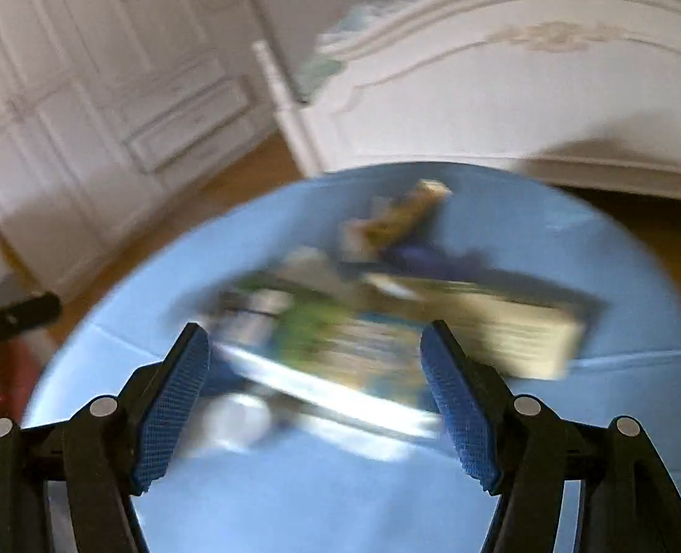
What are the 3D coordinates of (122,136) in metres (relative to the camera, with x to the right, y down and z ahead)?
(-1.215, -0.769, 1.786)

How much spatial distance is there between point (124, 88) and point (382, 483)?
2276 mm

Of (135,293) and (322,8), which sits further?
(322,8)

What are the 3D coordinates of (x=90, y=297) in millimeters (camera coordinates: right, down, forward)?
(-1290, 137, 1686)

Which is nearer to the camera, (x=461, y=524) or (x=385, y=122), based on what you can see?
(x=461, y=524)

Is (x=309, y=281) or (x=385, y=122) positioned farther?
(x=385, y=122)

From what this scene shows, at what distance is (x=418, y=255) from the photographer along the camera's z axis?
307 millimetres

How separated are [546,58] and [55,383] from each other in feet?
3.53

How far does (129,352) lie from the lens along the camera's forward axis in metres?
0.34

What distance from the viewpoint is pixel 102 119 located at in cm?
166.7

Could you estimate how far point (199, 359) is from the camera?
109 millimetres

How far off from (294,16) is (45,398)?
2.88 meters

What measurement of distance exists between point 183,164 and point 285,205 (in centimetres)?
198.5

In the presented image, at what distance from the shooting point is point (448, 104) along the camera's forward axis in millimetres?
945

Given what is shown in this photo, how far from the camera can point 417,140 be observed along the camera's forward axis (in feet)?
3.61

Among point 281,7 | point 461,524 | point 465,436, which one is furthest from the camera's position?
point 281,7

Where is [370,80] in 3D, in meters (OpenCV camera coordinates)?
(0.096, -0.573, 1.019)

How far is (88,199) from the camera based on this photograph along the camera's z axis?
5.648ft

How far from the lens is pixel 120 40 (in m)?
1.60

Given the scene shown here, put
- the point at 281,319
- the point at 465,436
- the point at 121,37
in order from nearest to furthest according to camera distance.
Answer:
1. the point at 465,436
2. the point at 281,319
3. the point at 121,37

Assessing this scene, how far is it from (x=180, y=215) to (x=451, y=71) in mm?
1705

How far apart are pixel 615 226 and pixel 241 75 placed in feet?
8.46

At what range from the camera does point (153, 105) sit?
1876 mm
